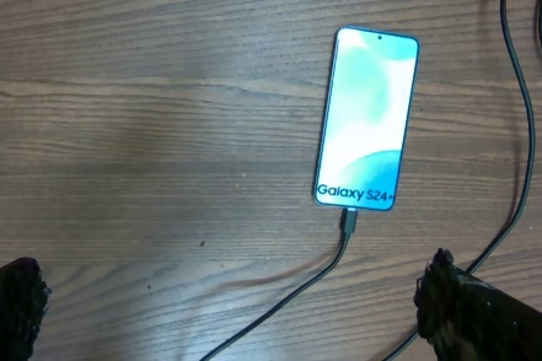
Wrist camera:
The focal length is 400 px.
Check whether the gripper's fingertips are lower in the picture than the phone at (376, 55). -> yes
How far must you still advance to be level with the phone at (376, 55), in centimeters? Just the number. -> 27.7
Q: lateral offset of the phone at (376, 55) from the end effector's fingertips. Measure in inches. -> right by 4.7
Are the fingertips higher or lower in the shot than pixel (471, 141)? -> lower
